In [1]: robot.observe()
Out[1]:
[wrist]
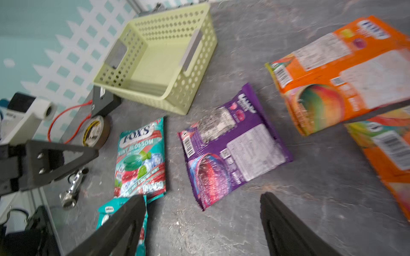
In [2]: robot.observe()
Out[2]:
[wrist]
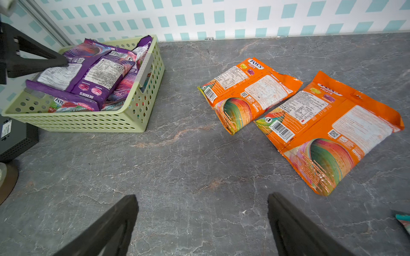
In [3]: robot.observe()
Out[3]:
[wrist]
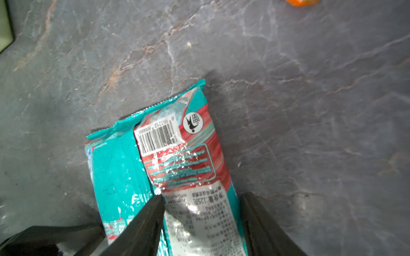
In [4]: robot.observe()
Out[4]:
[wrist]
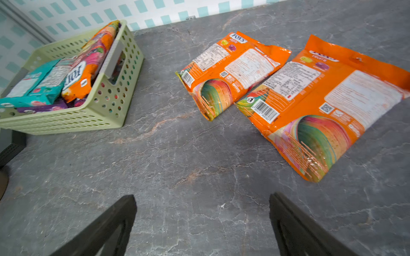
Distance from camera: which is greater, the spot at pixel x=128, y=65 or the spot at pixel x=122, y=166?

spot at pixel x=128, y=65

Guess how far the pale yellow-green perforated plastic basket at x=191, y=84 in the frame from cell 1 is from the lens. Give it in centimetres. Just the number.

29.4

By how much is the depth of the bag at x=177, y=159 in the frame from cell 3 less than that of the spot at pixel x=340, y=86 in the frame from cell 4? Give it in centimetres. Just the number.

10.1

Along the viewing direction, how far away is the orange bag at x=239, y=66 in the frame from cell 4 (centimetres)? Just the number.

25.3

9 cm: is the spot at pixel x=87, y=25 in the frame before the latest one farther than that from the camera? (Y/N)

Y

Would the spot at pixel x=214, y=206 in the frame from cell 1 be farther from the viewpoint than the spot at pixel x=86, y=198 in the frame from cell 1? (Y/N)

N

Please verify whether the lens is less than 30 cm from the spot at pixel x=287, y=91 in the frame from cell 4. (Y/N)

Y

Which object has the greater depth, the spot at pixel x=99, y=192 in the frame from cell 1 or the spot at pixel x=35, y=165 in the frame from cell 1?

spot at pixel x=99, y=192 in the frame from cell 1

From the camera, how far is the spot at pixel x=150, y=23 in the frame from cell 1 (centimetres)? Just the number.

40.5

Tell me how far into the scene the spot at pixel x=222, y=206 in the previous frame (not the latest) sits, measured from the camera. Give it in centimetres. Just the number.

8.5

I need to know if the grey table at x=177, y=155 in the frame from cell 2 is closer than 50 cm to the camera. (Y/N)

Y

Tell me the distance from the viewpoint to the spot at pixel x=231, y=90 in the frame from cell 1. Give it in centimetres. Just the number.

28.8

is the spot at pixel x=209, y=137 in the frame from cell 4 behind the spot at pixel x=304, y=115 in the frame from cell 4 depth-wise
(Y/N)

Y

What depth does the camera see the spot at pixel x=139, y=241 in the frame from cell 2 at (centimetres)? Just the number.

21.4

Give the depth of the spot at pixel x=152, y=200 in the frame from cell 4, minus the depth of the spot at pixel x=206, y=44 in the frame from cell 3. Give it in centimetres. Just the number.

11.5

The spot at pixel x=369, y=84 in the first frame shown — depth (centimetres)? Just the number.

18.2

